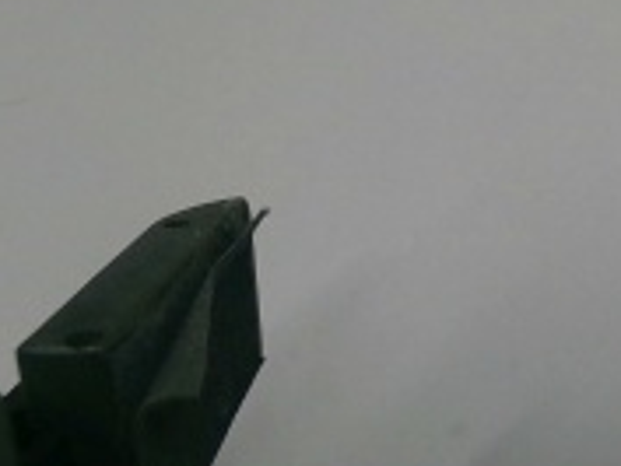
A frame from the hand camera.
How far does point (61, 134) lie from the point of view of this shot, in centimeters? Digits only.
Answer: 20.8
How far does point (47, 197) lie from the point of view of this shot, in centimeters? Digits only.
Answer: 19.5
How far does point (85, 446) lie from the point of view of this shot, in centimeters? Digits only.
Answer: 7.2
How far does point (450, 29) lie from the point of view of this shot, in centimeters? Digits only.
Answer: 20.2
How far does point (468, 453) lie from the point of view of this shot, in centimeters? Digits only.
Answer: 13.2
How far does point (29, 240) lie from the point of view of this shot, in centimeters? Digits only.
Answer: 18.8
